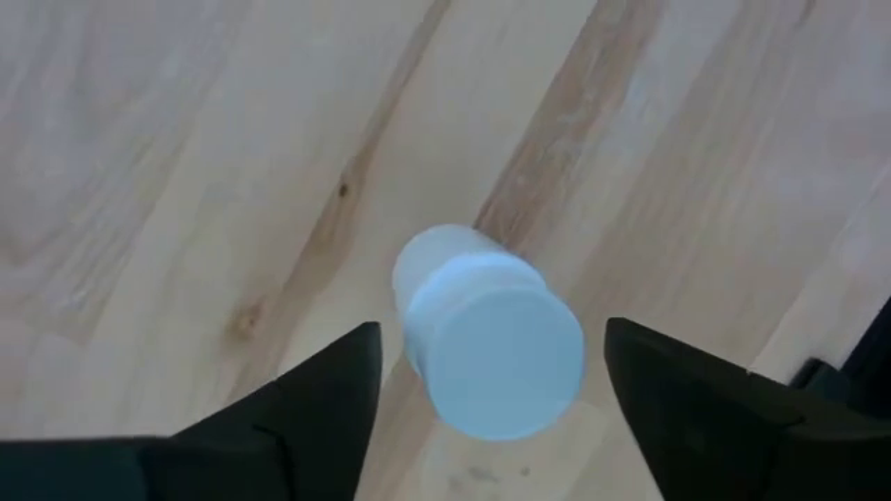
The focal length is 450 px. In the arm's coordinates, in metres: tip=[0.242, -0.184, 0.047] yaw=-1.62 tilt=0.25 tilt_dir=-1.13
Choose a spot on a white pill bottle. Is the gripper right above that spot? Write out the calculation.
White pill bottle: at (486, 347)
Spot straight below the gripper: (490, 333)
Gap right in the picture ≈ -0.007 m
Gap up in the picture ≈ 0.006 m (measured parallel to the ground, though from here the point appears below the landing spot)
Picture right, in the arm's axes = (cos(yaw), sin(yaw)) = (cos(-1.62), sin(-1.62)) = (-0.049, -0.999)
Picture up, in the arm's axes = (-sin(yaw), cos(yaw)) = (0.999, -0.049)
Move = gap right · picture right + gap up · picture up = -0.007 · (-0.049, -0.999) + 0.006 · (0.999, -0.049) = (0.006, 0.007) m
Target = tip + move = (0.242, -0.184) + (0.006, 0.007) = (0.248, -0.177) m
Length of the move = √(0.006² + 0.007²) = 0.009 m
Lined up (within 0.02 m)? 0.009 < 0.02, so yes
